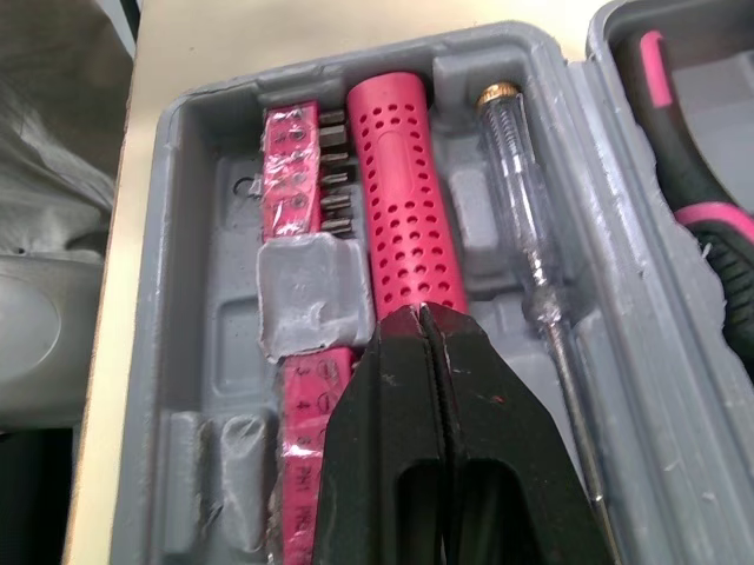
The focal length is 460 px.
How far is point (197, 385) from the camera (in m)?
0.121
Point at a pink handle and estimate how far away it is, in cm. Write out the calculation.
Pixel: (408, 199)
Edges: (364, 201), (439, 191)
Size in the image = √((439 − 364)² + (201 − 191)²) = 76 px
True size ≈ 2.0 cm
Depth = focal length × true size / size in the image = 460 × 2.0 / 76 = 12.1 cm
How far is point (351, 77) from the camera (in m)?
0.139
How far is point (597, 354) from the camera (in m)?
0.099
